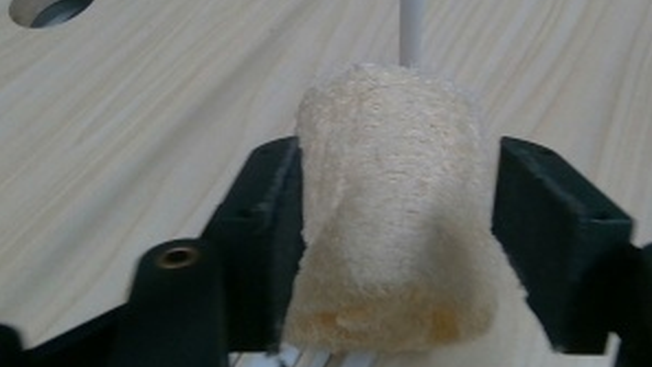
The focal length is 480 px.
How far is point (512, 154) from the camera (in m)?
0.10
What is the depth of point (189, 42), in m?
0.25
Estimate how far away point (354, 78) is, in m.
0.14
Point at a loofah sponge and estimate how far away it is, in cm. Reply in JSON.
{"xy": [394, 286], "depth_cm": 11.6}
